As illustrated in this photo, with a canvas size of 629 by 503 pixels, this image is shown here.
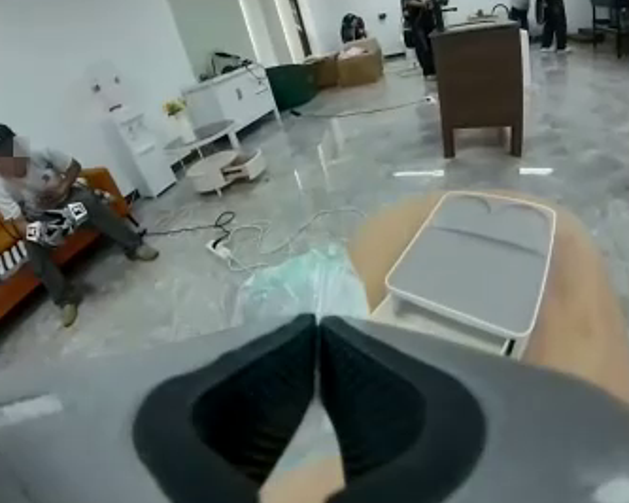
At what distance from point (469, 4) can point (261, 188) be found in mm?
5892

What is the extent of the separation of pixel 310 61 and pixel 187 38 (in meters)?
2.193

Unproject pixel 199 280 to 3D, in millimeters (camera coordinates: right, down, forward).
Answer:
(-578, 164, 1413)

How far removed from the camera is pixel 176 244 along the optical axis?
1.732 meters

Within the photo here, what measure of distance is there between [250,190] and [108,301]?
118.9cm

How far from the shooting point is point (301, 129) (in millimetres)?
2866

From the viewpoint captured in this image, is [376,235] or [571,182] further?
[571,182]

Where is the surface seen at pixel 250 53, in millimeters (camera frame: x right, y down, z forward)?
(-1009, -2954, 3552)

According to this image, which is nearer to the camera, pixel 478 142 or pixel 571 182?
pixel 571 182

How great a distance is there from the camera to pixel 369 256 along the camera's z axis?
58.3 cm

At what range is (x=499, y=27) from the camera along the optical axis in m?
0.964

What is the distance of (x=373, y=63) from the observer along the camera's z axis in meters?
3.889

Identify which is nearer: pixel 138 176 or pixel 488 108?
pixel 488 108

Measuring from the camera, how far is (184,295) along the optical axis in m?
1.353

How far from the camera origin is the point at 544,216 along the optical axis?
0.395 meters

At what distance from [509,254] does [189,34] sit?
12.751ft

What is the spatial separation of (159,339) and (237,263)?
508mm

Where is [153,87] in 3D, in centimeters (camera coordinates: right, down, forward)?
(-172.5, -162.8, 239.5)

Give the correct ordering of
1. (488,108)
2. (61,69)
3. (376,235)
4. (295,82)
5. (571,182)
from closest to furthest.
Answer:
(376,235) < (571,182) < (488,108) < (61,69) < (295,82)

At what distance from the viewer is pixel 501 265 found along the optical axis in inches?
14.56

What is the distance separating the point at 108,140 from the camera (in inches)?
84.69

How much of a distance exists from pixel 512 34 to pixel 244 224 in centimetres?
182.6

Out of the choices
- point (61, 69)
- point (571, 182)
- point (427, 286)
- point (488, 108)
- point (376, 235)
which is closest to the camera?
point (427, 286)
